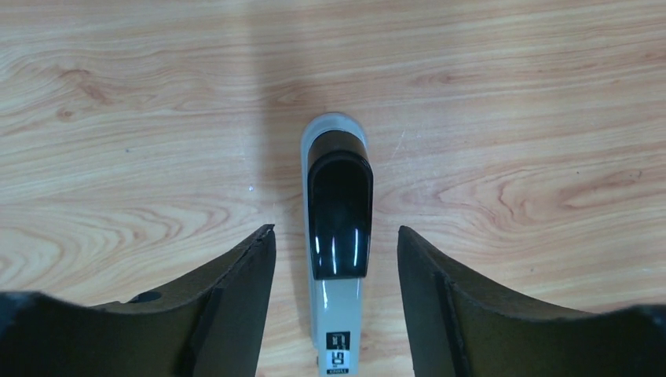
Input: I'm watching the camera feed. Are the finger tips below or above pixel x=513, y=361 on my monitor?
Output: above
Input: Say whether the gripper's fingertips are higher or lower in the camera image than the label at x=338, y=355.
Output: higher
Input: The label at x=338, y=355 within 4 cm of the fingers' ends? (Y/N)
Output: N
